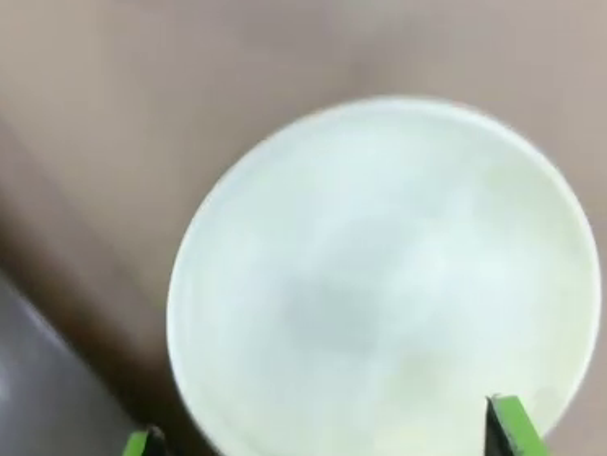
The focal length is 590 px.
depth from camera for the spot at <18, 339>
Relative to the camera, the spot at <18, 339> sits at a depth of 19.4 centimeters.

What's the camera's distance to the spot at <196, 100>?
From the lens, the spot at <196, 100> is about 17.5 centimeters away.

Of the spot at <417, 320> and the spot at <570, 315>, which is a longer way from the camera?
Depth comparison of the spot at <417, 320> and the spot at <570, 315>: the farther is the spot at <417, 320>.

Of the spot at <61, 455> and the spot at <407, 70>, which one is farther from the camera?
Checking the spot at <407, 70> against the spot at <61, 455>, the farther from the camera turns out to be the spot at <61, 455>.

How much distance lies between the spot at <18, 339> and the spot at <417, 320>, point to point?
A straight line from the spot at <18, 339> to the spot at <417, 320> would be 13.9 centimeters long.

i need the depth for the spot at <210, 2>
Relative to the camera, the spot at <210, 2> sits at a depth of 16.8 centimeters.

